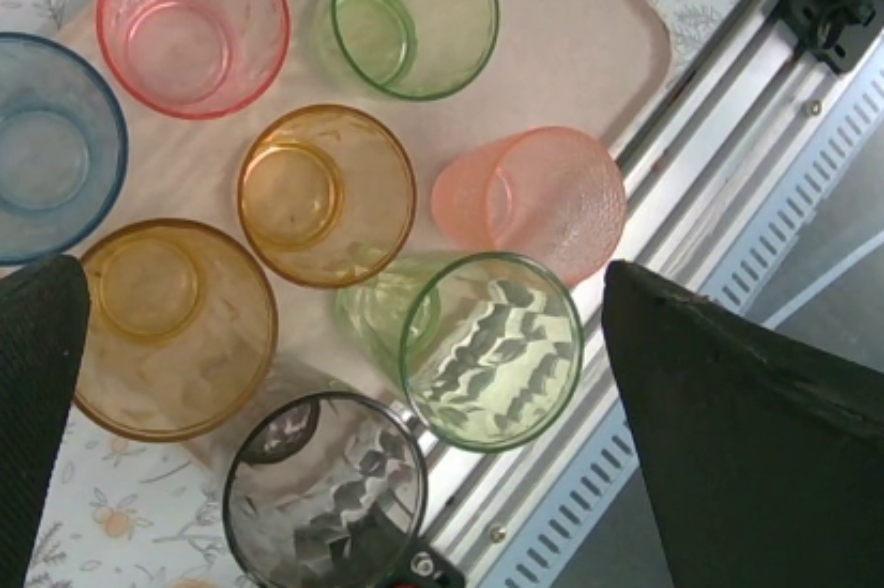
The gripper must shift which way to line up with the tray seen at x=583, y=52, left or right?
right
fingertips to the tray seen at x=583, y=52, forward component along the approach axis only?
308 mm
